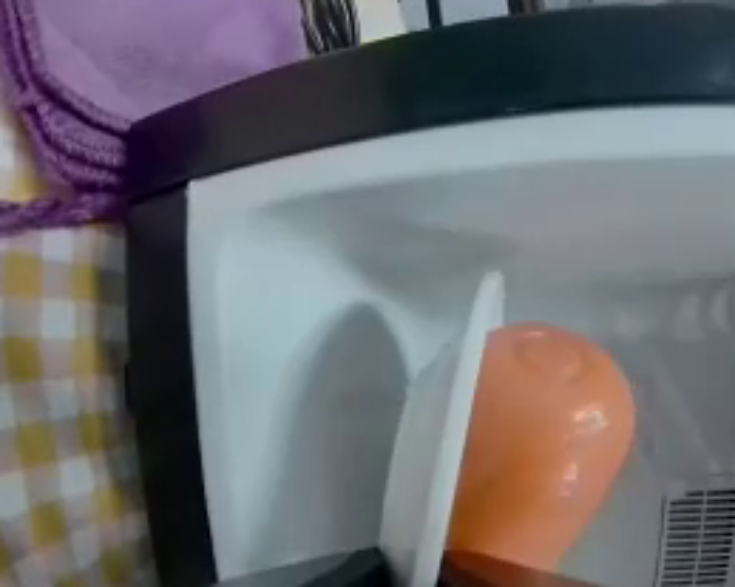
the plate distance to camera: 3.5 inches
